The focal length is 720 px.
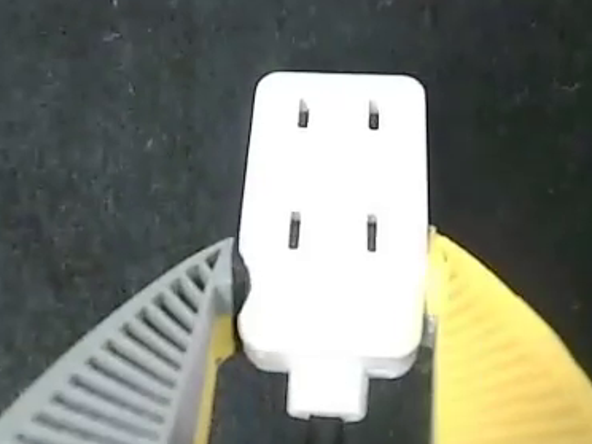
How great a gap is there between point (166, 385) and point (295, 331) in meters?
0.03

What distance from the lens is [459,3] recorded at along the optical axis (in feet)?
0.65

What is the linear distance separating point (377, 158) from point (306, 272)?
0.087 feet

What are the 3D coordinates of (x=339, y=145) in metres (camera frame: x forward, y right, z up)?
(0.138, 0.008, 0.015)

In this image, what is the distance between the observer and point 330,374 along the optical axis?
0.12m

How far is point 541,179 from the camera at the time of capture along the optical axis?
20.3 cm

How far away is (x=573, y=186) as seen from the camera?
20.3 cm

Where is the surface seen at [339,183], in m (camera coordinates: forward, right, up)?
(0.135, 0.008, 0.007)

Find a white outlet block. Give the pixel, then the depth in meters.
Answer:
(336, 179), 0.135 meters

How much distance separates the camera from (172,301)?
0.357 ft

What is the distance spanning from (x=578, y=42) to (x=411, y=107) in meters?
0.08

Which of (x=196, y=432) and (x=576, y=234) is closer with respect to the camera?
(x=196, y=432)

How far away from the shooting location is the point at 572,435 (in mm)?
89

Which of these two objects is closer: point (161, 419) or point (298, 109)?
point (161, 419)

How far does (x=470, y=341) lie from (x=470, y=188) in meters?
0.10

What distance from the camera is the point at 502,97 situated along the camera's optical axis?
20.1cm

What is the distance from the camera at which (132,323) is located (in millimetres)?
105
